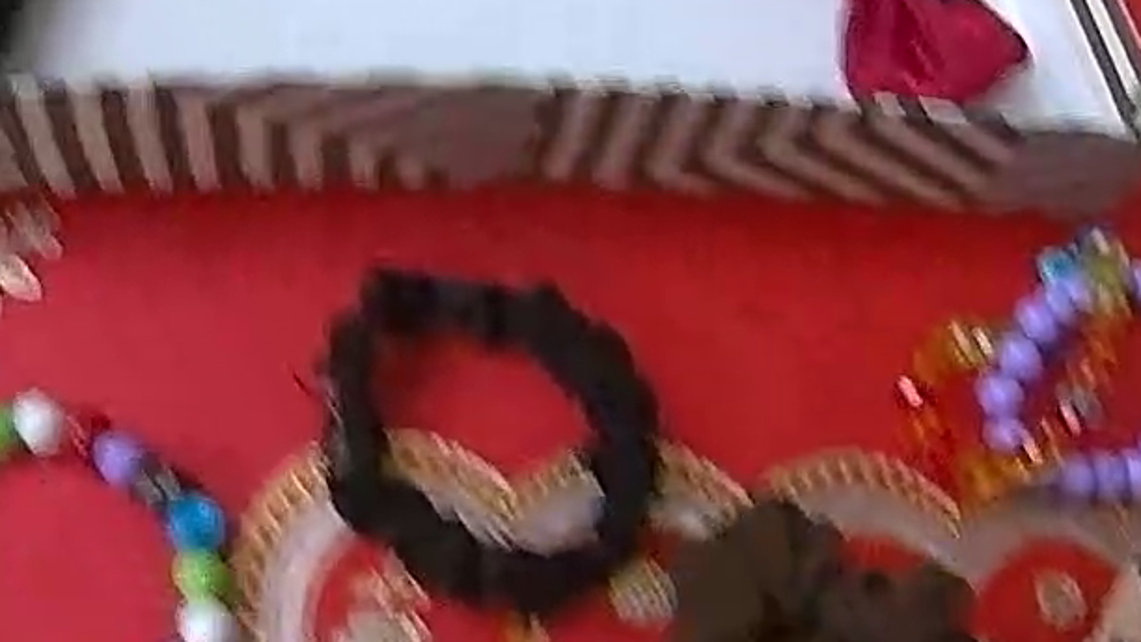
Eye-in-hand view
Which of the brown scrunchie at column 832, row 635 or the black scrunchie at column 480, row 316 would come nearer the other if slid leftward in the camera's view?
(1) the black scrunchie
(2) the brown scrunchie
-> (2)
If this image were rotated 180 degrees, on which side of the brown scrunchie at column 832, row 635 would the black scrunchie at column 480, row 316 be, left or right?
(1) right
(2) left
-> (1)
